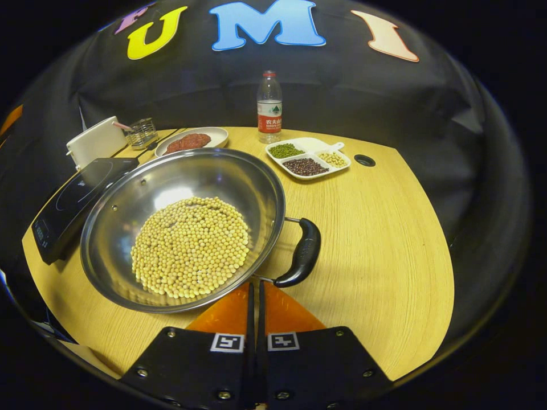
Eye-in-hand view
<question>Check which of the surface at (x=271, y=124) and the surface at (x=396, y=243) is farther from the camera.
A. the surface at (x=396, y=243)
B. the surface at (x=271, y=124)</question>
<answer>B</answer>
<question>What's the camera depth reading for the surface at (x=178, y=184)?
A. 3.4 inches
B. 1.9 inches
C. 6.0 inches
D. 10.7 inches</question>
<answer>D</answer>
<question>Does the camera see the surface at (x=368, y=206) at a greater distance than the surface at (x=128, y=253)?
A. Yes
B. No</question>
<answer>A</answer>
<question>When you look at this photo, can you tell me which of the two, the surface at (x=375, y=124) or the surface at (x=371, y=205), is positioned farther away from the camera that took it?
A. the surface at (x=375, y=124)
B. the surface at (x=371, y=205)</question>
<answer>A</answer>
